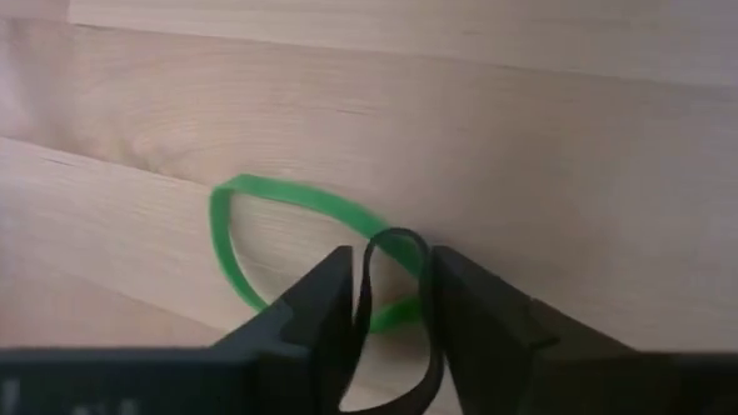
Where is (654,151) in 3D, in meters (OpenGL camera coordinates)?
(0.065, 0.013, -0.093)

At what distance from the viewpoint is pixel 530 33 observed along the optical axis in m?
0.099

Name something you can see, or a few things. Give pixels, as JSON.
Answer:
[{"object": "black rubber band", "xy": [397, 243]}, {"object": "green band", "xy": [260, 214]}]

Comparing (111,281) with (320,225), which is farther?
(111,281)

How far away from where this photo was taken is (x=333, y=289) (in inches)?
3.01

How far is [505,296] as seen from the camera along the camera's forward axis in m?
0.075

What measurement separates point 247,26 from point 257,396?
114 mm

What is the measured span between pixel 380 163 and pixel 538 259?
0.154ft

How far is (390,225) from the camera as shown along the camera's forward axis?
0.111m

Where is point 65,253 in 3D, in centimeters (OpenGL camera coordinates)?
(-11.2, -1.7, -14.6)

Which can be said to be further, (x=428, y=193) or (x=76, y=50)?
(x=76, y=50)

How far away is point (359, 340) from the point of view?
109 mm

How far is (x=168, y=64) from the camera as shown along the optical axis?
129 millimetres

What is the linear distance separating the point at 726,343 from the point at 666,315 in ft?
0.040

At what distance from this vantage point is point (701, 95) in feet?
0.295

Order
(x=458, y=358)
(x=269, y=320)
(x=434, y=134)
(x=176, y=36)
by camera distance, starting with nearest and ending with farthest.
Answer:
1. (x=269, y=320)
2. (x=458, y=358)
3. (x=434, y=134)
4. (x=176, y=36)

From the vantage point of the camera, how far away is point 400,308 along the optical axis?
0.112 m

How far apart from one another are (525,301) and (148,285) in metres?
0.121
